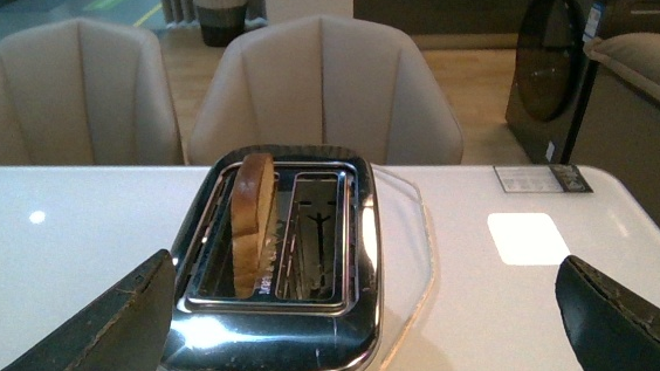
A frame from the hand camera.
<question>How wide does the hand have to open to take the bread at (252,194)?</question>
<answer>25 millimeters</answer>
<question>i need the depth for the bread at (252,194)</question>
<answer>335 millimeters</answer>
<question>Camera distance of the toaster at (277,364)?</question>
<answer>265 millimeters</answer>
